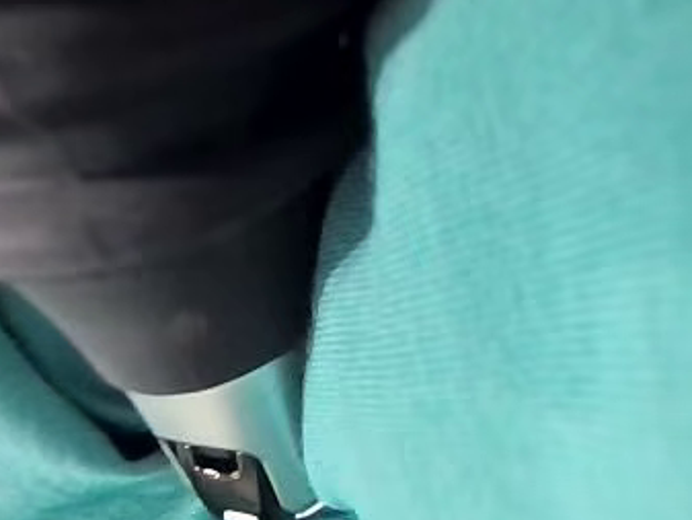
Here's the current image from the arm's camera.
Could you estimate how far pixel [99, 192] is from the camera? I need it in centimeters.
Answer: It's about 6.3 centimeters away.
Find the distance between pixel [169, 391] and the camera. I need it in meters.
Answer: Somewhere near 0.074 meters.
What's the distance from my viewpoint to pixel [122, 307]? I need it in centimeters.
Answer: About 7.0 centimeters.
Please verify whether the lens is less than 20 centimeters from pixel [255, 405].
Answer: Yep
